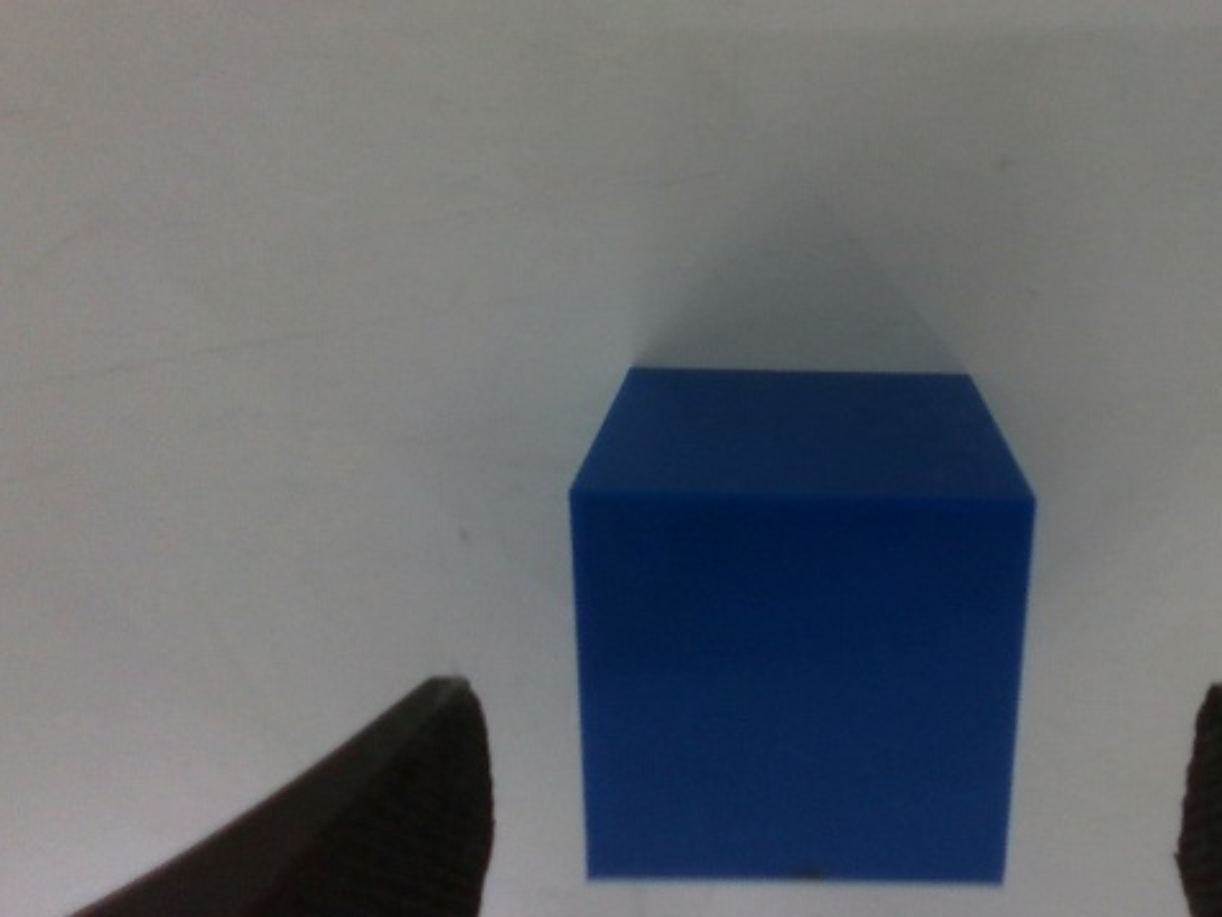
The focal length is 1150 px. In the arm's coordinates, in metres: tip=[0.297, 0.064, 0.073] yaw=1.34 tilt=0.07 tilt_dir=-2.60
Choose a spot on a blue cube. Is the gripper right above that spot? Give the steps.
Blue cube: at (805, 500)
Spot straight below the gripper: (842, 667)
Gap right in the picture ≈ -0.005 m
Gap up in the picture ≈ 0.022 m
Picture right, in the arm's axes = (cos(yaw), sin(yaw)) = (cos(1.34), sin(1.34)) = (0.229, 0.973)
Picture up, in the arm's axes = (-sin(yaw), cos(yaw)) = (-0.973, 0.229)
Move = gap right * picture right + gap up * picture up = -0.005 * (0.229, 0.973) + 0.022 * (-0.973, 0.229) = (-0.023, 0.000) m
Goal = tip + move = (0.297, 0.064) + (-0.023, 0.000) = (0.274, 0.064) m
Distance to move = sqrt((-0.023)^2 + 0.000^2) = 0.023 m
Lined up (within 0.02 m)? 0.023 >= 0.02, so no
